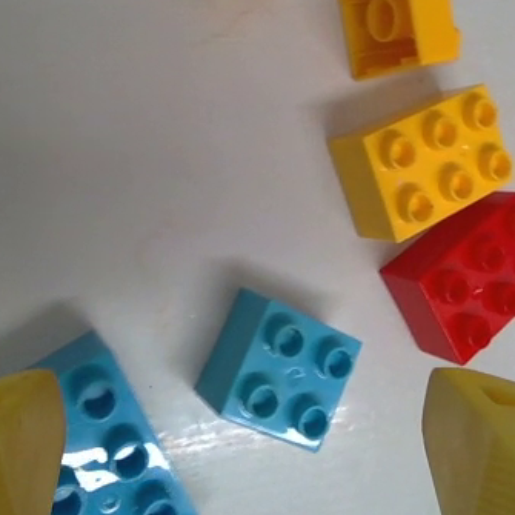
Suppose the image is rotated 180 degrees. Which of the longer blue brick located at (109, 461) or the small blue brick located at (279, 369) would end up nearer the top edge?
the longer blue brick
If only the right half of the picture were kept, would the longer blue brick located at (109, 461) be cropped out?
yes
